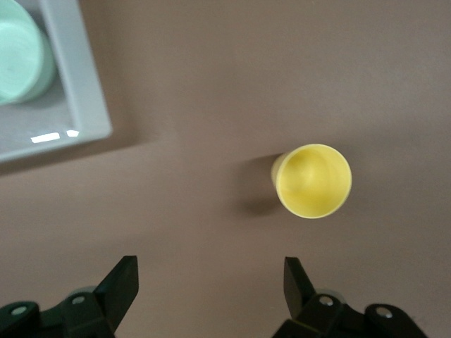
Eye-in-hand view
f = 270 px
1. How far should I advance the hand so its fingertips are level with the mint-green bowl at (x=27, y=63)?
Around 0.185 m
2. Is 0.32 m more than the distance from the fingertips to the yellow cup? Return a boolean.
True
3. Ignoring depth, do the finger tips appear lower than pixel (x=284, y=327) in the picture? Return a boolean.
False
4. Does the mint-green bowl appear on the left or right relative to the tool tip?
Left
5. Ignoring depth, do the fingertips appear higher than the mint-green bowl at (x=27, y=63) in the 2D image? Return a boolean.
False
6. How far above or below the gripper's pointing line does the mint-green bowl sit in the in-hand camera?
0.181 m up
